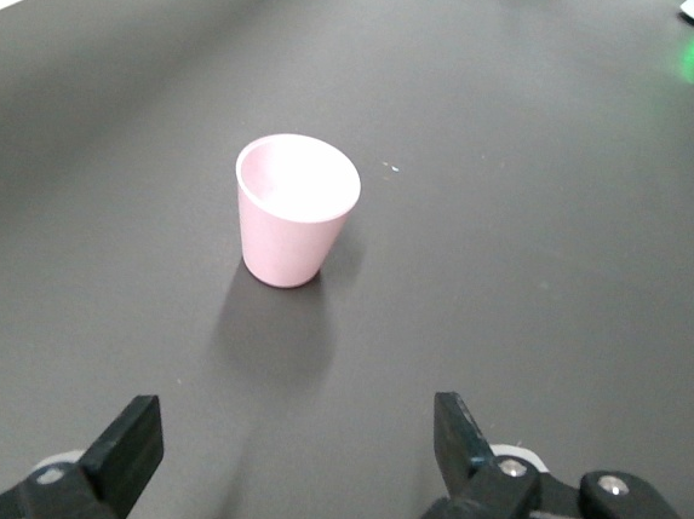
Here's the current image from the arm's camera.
Query: How wide must the gripper open to fit around the pink cup? [millimetres] Answer in JSON.
Result: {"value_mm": 68}
Query: What is the depth value of the pink cup? [millimetres] Answer in JSON.
Result: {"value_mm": 323}
Query: Along its longest axis, how long is the pink cup? [millimetres] Answer in JSON.
Result: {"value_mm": 99}
